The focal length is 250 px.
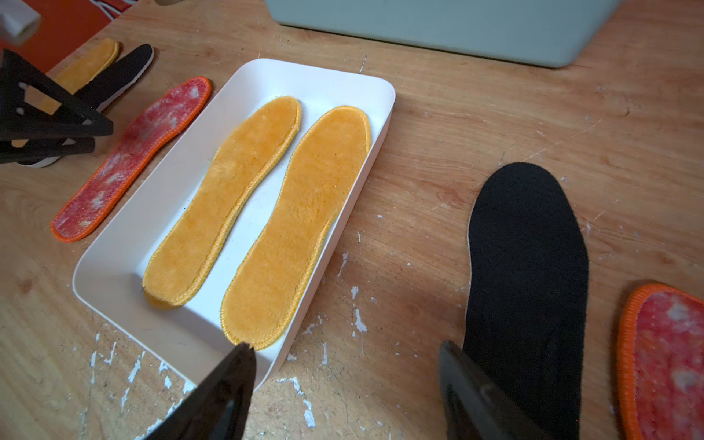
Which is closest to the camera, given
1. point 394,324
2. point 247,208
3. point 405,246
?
point 394,324

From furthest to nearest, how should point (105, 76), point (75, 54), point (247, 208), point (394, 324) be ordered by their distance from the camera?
1. point (75, 54)
2. point (105, 76)
3. point (247, 208)
4. point (394, 324)

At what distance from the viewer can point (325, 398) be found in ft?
0.557

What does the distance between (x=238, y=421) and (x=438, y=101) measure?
0.300 metres

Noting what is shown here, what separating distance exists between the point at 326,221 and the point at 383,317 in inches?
3.38

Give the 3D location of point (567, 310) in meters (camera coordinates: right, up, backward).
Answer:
(0.153, -0.061, -0.169)

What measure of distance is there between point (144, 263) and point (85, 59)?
436 millimetres

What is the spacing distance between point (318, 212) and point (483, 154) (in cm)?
16.6

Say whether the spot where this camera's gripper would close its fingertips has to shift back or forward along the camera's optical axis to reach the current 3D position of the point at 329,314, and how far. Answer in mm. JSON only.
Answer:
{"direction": "forward", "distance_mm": 97}

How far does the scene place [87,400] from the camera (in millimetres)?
189

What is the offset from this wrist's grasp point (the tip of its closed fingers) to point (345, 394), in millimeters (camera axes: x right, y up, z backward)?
(0, -65, -74)

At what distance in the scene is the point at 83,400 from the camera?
0.624 feet

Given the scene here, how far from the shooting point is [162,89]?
1.183ft

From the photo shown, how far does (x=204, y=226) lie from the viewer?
23.1 centimetres

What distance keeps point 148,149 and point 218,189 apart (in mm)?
132

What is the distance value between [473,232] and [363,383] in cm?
13.6

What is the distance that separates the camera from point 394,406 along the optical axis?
16.2cm

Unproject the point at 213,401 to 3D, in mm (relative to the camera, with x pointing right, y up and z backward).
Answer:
(-36, -49, -69)

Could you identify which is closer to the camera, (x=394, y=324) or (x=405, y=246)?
(x=394, y=324)

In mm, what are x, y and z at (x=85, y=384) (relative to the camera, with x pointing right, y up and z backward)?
(-204, -126, -195)

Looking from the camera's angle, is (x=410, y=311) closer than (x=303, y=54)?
Yes

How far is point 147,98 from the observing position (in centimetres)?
35.7

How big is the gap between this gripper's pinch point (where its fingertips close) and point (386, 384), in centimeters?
9.7

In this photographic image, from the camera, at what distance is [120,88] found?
36.7 centimetres

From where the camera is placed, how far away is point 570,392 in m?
0.150

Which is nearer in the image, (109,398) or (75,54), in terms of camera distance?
(109,398)

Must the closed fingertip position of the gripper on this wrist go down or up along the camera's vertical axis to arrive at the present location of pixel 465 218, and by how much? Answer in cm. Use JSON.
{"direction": "up", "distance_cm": 4.7}
